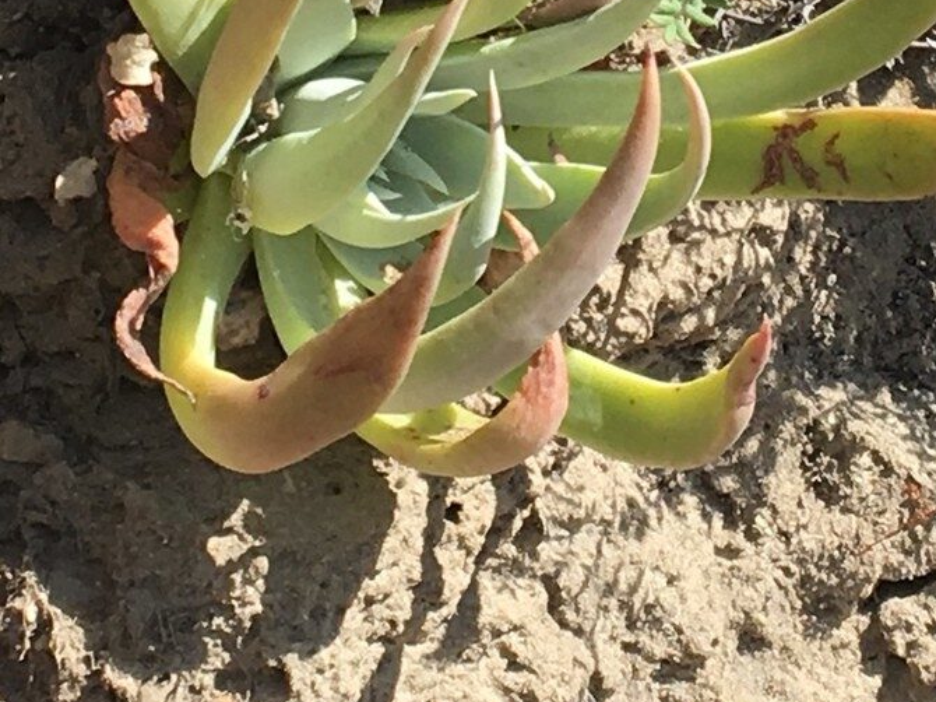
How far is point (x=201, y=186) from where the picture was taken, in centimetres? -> It's roughly 60.8 centimetres from the lens.
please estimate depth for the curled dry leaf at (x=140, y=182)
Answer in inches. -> The depth is 23.3 inches.
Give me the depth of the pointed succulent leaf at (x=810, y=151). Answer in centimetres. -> Looks like 61.1 centimetres.
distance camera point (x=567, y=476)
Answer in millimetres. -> Estimated at 675 millimetres.
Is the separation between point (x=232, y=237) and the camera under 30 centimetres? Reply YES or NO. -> NO
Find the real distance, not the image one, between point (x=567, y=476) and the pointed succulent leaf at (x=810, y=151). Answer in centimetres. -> Somewhere around 13.2 centimetres.
